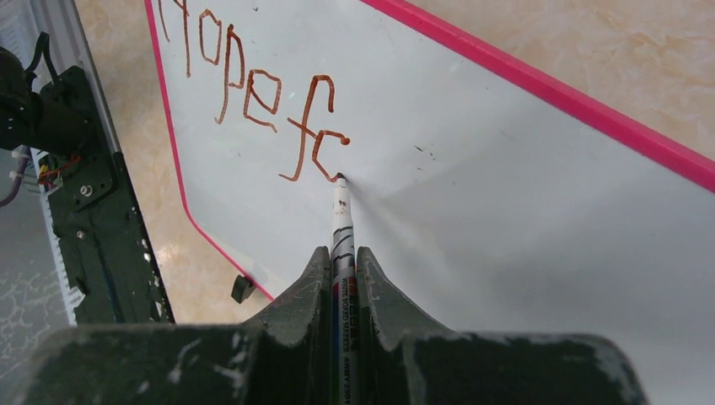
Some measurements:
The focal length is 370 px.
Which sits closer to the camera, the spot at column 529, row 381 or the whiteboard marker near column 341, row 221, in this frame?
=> The spot at column 529, row 381.
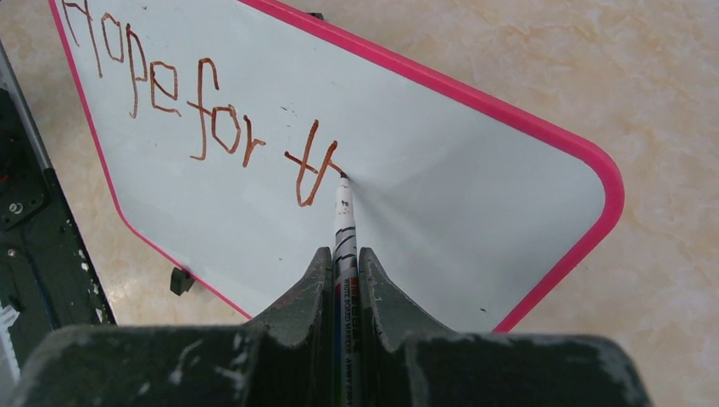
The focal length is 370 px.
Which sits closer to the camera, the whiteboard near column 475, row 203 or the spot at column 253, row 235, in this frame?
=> The whiteboard near column 475, row 203.
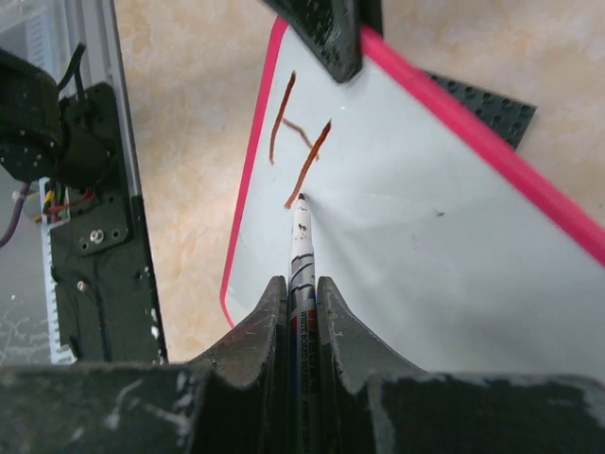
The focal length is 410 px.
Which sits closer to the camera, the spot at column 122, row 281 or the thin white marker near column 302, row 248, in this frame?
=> The thin white marker near column 302, row 248.
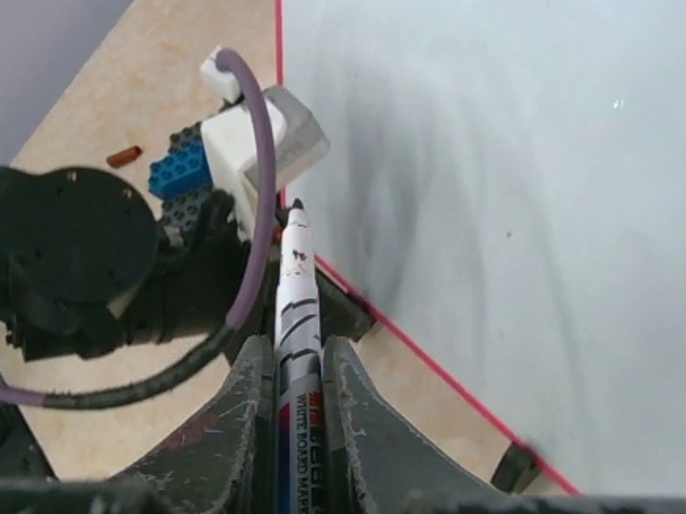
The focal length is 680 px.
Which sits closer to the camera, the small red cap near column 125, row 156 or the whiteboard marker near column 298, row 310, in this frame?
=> The whiteboard marker.
